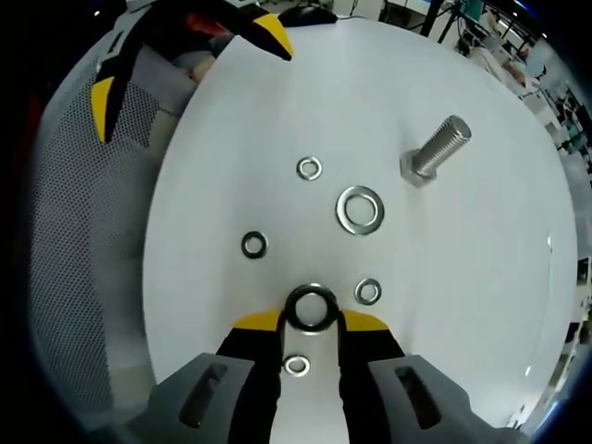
Operator: Quick check: width of the small washer seen at [309, 176], in inches? Number only.
Robot: 0.7
Operator: The small washer seen at [309, 176] — depth, in inches? Number only.
Robot: 5.6
